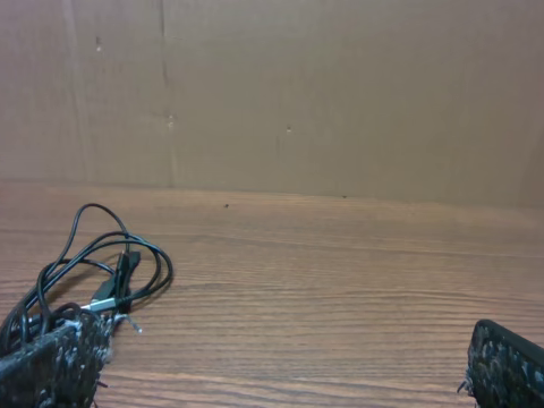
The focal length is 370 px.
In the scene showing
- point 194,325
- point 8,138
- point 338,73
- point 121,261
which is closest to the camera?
point 194,325

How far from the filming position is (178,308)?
373 millimetres

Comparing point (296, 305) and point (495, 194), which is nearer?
point (296, 305)

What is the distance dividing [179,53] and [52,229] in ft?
1.004

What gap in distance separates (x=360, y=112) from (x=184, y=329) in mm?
410

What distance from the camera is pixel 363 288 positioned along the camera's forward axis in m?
0.407

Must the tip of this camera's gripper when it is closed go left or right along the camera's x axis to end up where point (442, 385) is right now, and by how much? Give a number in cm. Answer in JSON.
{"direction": "right", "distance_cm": 13.6}

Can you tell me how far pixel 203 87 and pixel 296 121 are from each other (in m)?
0.153

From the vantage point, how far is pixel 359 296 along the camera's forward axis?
0.395 metres

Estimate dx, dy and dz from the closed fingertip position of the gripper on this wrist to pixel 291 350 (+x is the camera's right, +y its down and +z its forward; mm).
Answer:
(13, 96, 232)

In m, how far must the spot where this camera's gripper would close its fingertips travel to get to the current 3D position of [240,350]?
0.252

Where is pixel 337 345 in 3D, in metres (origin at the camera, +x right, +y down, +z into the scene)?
(0.060, 0.128, 0.332)

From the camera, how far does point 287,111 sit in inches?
22.86

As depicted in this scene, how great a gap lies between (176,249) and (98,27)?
13.94 inches

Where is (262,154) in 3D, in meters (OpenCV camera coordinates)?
(-0.015, -0.082, 0.612)

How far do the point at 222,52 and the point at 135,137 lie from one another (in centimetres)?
20.0

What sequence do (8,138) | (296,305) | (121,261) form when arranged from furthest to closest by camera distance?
(8,138), (121,261), (296,305)

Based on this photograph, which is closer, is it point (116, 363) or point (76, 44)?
point (116, 363)

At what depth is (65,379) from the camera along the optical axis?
0.083 meters

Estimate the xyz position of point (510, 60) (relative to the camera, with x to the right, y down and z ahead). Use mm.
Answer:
(357, -215, 525)

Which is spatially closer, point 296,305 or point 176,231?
point 296,305

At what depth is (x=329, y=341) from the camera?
13.24 inches

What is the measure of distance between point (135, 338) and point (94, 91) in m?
0.419

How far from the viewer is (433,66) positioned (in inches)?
21.14

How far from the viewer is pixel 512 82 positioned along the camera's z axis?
0.537 m

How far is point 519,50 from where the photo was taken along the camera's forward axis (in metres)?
0.518

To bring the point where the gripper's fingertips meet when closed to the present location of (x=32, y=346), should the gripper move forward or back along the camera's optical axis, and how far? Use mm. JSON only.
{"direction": "back", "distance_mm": 18}
